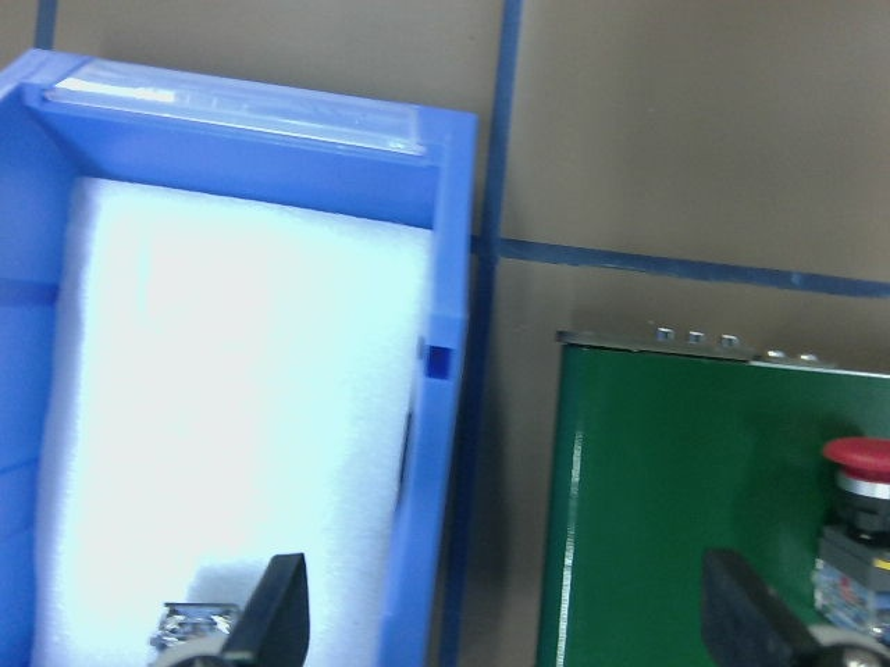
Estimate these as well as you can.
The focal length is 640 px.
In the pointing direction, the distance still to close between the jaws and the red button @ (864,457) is 9.2 cm.
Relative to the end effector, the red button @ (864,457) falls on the right.
